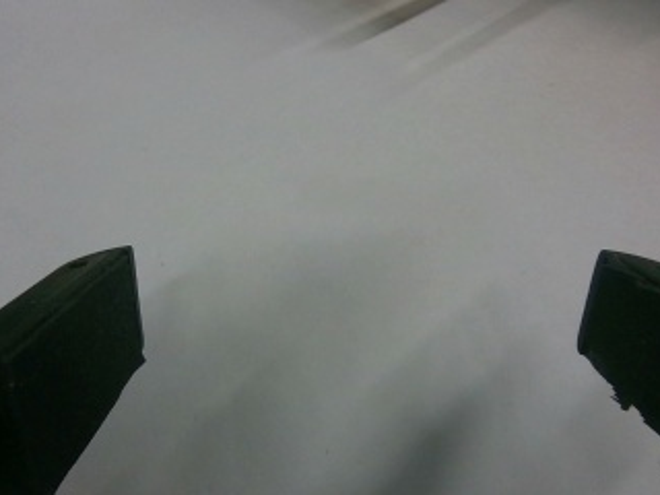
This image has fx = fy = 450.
Distance from the spot at pixel x=423, y=151 to the spot at pixel x=71, y=190 in millimeters?
132

What's the z-distance of the spot at pixel x=71, y=190 from the camera in millimeters?
157

Give me the range from the camera to the spot at pixel x=423, y=151. (Unit: millimeters)
178

How far from the camera would you say the spot at pixel x=421, y=436 is in millimeters?
119

What depth does the camera see the spot at pixel x=559, y=203 at in millimeters?
168

How far from the camera would you say the spot at pixel x=166, y=252 is in millimeters?
146

